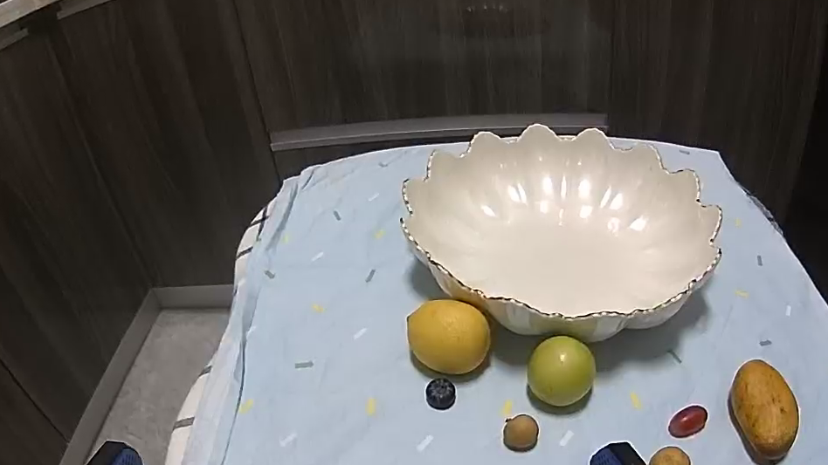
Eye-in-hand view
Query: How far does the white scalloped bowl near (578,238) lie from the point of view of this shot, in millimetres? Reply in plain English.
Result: Close to 487 mm.
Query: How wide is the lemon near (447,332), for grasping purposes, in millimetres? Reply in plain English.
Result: Something like 59 mm.
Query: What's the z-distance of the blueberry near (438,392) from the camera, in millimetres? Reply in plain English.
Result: About 374 mm.
